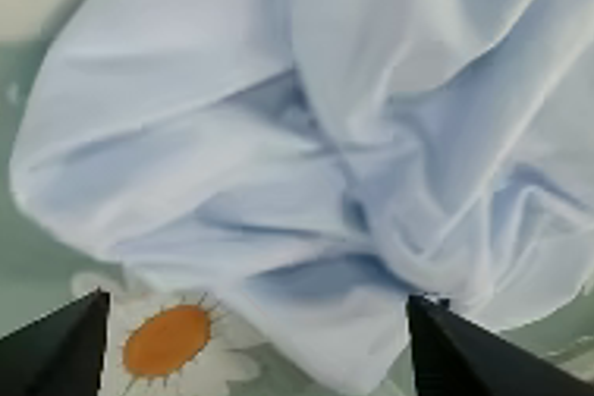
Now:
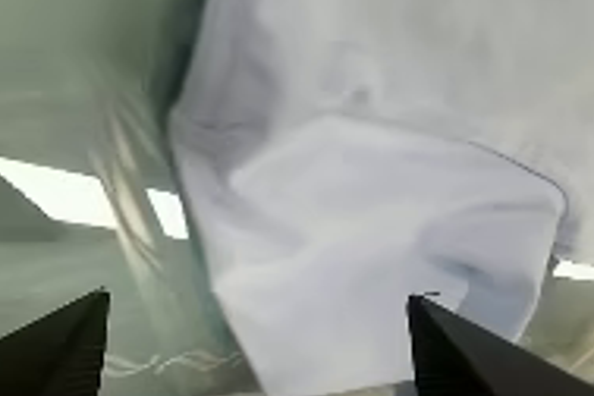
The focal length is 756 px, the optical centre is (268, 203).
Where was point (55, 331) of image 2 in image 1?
on the gripper
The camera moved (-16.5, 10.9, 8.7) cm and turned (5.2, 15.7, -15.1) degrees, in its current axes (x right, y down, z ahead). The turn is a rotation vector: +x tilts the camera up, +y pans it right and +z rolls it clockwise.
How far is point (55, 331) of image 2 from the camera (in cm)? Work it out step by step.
In image 1: it moves with the camera, so can't triangulate
Depth ≈ 10.1 cm
